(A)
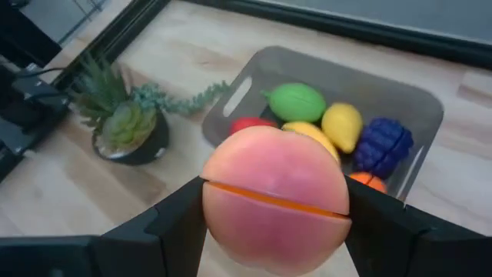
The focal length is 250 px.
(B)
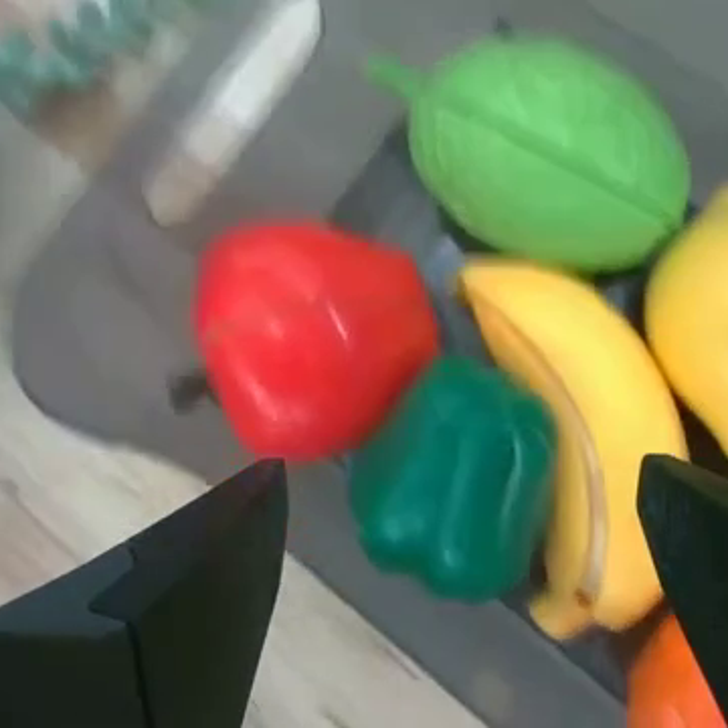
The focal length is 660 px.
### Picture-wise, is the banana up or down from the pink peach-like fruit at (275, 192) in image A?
Up.

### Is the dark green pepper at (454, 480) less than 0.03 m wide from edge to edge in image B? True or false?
False.

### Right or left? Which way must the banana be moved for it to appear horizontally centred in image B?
Left.

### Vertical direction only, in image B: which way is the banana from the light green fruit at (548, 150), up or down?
Down.

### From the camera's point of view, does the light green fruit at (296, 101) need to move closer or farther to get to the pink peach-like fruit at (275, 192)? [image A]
Closer.

